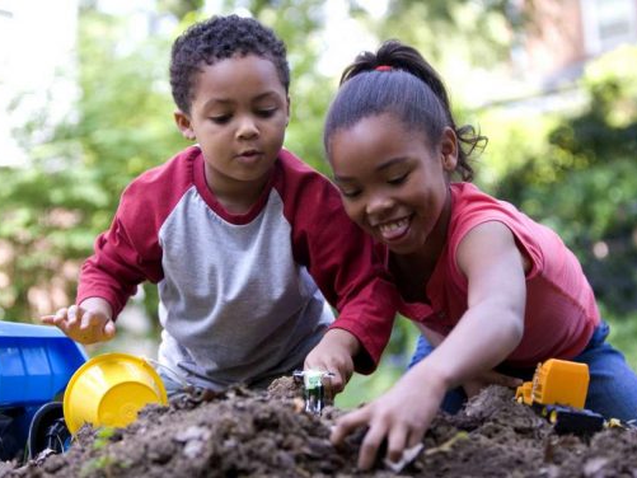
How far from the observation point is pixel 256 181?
3103 mm

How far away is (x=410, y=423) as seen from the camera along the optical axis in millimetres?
1823

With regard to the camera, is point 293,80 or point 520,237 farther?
point 293,80

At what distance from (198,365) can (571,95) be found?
12.8 meters

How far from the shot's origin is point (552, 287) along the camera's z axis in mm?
2816

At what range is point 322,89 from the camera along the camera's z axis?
8384mm

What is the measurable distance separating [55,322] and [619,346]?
6.70 m

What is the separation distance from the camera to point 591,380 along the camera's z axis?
122 inches

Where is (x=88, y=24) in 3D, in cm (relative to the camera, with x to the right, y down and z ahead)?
(-243, -227, 1017)

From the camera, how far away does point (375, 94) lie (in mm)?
2569

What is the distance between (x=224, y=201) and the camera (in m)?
3.15

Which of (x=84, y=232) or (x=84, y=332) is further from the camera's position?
(x=84, y=232)

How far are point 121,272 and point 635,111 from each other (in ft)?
27.1

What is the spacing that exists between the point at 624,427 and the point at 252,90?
1.44 meters

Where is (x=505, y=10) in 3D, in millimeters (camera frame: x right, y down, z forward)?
(2037, -2488, 10376)

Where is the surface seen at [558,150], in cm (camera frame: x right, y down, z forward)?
(269, -99, 1066)

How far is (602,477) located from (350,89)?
131 centimetres

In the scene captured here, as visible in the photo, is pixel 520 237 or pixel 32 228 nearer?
pixel 520 237

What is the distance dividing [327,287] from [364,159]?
72 centimetres

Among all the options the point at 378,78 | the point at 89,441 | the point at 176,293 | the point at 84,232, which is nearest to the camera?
the point at 89,441

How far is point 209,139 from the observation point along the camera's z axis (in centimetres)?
296

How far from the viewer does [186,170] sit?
322 centimetres

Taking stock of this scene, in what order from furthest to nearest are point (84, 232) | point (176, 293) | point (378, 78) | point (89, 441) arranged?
point (84, 232)
point (176, 293)
point (378, 78)
point (89, 441)
